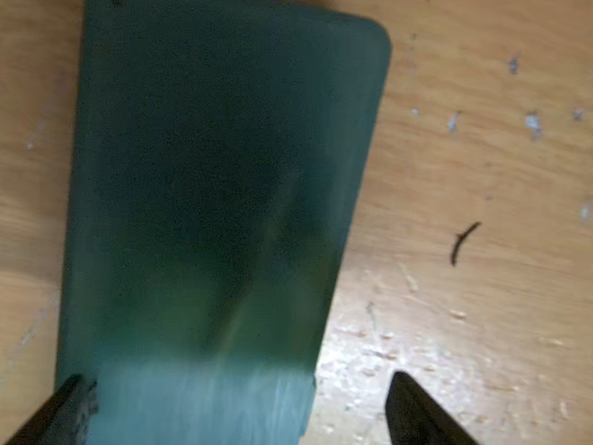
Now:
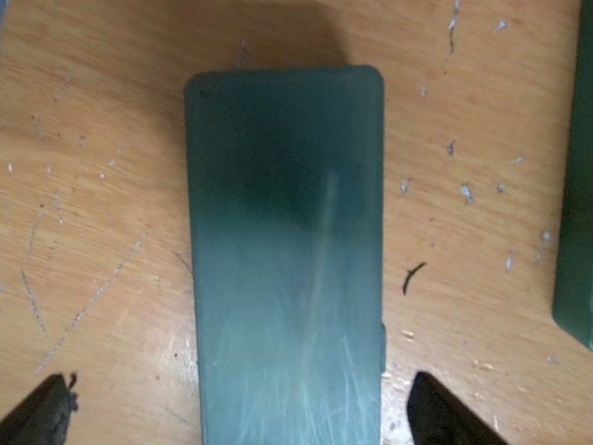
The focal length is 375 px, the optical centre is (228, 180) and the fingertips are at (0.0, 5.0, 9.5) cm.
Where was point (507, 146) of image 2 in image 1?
[588, 55]
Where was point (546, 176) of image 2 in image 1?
out of view
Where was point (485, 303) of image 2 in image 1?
[554, 266]
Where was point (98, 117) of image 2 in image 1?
[12, 59]
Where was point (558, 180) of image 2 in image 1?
out of view
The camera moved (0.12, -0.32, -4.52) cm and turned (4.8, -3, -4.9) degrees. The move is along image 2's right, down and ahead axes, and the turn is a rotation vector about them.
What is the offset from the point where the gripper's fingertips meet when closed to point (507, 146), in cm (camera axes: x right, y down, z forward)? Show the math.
In image 1: (588, 55)
Lens distortion: small
With the camera's turn undone = (588, 55) rotated by (-4.8, 3, 4.9) degrees = (628, 116)
Shift in x = 628 − 507 = 121 px
Pixels from centre = 628 − 228 = 400 px
Depth = (focal length × move right − pixels from centre × move ahead) / shift = (375 × 0.12 − 400 × (-4.52)) / 121 = (45 − (-1808)) / 121 = 1853 / 121 = 15.3 cm
Right of the camera = (x − centre x) × depth / focal length = (507 − 228) × 15.3 / 375 = 11.4 cm
Down from the camera = (y − centre y) × depth / focal length = (146 − 180) × 15.3 / 375 = -1.4 cm
From the fingertips = (right, down, depth) − fingertips = (11.4, -1.4, 15.3) − (0.0, 5.0, 9.5) = (11.4, -6.4, 5.8) cm
Between the fingers? no
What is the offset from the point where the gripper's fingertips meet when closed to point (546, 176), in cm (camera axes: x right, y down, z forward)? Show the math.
In image 1: out of view, so can't triangulate
Estimated depth ≈ 15.3 cm
Right of the camera = (x − centre x) × depth / focal length = (546 − 228) × 15.3 / 375 = 13.0 cm
Down from the camera = (y − centre y) × depth / focal length = (176 − 180) × 15.3 / 375 = -0.2 cm
From the fingertips = (right, down, depth) − fingertips = (13.0, -0.2, 15.3) − (0.0, 5.0, 9.5) = (13.0, -5.2, 5.8) cm
Between the fingers? no
